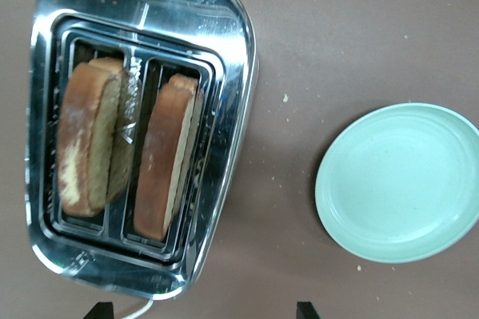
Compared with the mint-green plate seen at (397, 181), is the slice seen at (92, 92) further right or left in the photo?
left
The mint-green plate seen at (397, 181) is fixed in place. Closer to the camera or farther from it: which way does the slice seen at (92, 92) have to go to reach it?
farther
